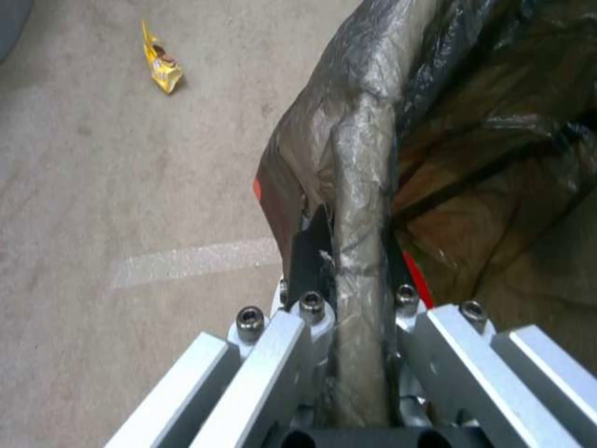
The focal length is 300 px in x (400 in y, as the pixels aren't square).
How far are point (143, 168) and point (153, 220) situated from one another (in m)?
0.11

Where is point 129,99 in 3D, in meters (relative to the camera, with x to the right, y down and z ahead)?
(-0.408, -0.233, 0.738)

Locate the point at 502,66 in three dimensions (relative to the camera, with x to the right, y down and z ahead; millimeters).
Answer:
(117, -69, 172)

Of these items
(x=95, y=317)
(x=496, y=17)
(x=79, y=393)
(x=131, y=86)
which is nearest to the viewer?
(x=496, y=17)

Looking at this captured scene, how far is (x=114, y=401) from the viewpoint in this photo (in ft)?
1.49

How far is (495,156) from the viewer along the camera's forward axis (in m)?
0.22

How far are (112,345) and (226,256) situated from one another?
0.691ft

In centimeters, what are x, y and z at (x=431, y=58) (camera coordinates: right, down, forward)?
(5.5, -5.2, 12.3)

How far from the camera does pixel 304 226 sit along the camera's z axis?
0.453 feet

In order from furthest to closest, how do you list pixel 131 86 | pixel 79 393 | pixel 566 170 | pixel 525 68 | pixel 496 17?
pixel 131 86, pixel 79 393, pixel 566 170, pixel 525 68, pixel 496 17

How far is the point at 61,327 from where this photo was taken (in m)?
0.50

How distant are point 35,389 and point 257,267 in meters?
0.36

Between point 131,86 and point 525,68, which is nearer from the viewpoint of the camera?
point 525,68

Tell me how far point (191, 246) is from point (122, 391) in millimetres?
207

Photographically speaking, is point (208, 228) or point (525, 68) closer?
point (525, 68)

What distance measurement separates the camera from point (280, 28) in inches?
35.83

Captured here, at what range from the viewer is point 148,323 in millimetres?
507

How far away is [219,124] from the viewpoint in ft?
2.35

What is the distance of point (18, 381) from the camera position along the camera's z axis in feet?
1.52

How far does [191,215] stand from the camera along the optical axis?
0.60m

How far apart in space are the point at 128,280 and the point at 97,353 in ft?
0.33

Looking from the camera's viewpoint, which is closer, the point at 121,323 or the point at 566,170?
the point at 566,170

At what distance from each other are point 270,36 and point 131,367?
2.416ft
